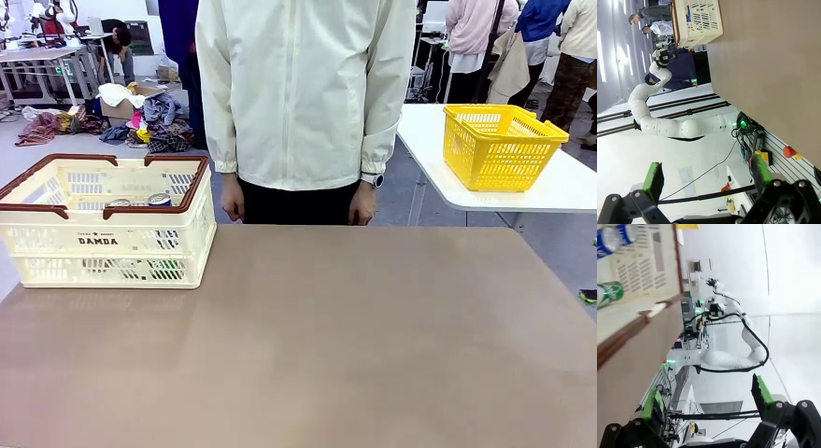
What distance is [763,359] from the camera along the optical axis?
1.10 metres

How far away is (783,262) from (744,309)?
169.2cm

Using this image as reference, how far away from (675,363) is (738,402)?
1.883ft

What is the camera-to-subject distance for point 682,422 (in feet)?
3.75

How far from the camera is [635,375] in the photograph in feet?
1.69

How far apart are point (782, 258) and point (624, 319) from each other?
15.159ft

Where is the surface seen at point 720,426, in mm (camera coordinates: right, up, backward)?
(217, -1611, -2731)

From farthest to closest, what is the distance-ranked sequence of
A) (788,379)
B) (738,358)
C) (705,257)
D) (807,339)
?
(807,339)
(705,257)
(788,379)
(738,358)

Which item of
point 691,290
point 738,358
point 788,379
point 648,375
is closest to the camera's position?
point 648,375

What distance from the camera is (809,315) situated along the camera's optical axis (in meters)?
4.28

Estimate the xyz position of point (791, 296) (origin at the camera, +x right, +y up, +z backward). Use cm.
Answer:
(226.1, 107.5, -417.6)

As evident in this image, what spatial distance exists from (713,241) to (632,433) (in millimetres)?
4532

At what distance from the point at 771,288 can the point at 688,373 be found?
328.0 cm

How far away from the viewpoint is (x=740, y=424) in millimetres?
2760

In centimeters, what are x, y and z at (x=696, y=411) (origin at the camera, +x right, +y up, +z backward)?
(-10.3, -66.8, -139.6)

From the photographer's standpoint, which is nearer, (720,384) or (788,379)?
(788,379)

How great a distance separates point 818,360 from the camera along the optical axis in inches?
160.64

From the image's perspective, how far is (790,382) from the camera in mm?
3660

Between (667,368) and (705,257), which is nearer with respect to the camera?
(667,368)

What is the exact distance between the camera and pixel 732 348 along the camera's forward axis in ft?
15.11

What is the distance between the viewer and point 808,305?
418.5 centimetres

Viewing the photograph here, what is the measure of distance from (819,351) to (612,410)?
5.49 metres
